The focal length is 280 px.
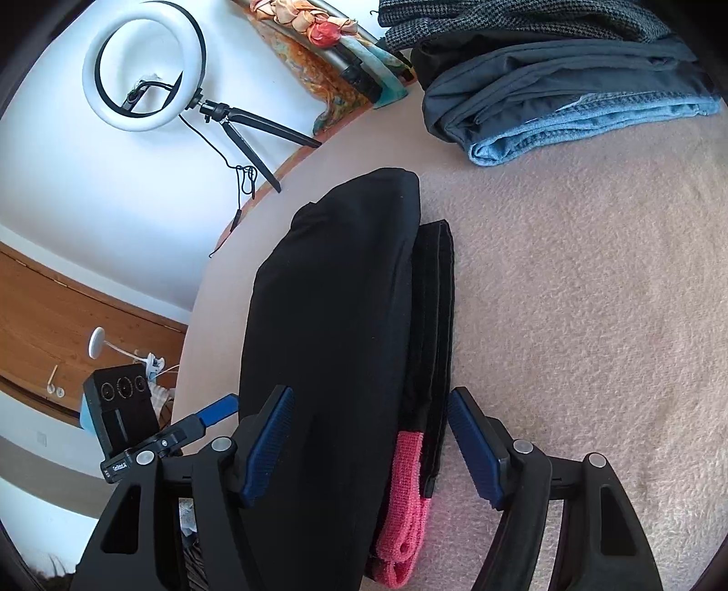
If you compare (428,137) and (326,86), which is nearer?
(428,137)

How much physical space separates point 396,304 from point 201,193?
71.4 cm

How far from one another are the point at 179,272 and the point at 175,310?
71.4cm

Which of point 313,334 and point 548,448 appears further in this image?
point 313,334

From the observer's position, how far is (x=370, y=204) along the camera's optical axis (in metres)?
0.17

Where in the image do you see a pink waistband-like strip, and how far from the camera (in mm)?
[405,496], 101 mm

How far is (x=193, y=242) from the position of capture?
0.83 metres

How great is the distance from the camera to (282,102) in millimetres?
358

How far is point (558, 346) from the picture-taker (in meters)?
0.10

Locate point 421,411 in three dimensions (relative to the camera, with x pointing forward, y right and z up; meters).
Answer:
(0.114, 0.024, -0.041)

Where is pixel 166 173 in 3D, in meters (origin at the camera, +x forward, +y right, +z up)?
(0.503, -0.503, 0.357)

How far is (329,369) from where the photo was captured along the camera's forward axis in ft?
0.45

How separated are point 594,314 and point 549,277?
0.090ft

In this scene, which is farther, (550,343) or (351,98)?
(351,98)

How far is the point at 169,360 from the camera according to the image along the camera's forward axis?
4.680 feet

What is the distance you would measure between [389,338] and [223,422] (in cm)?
26.4

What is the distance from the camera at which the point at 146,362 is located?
0.81 metres

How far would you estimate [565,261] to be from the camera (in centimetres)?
10.1

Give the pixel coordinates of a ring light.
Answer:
(144, 66)
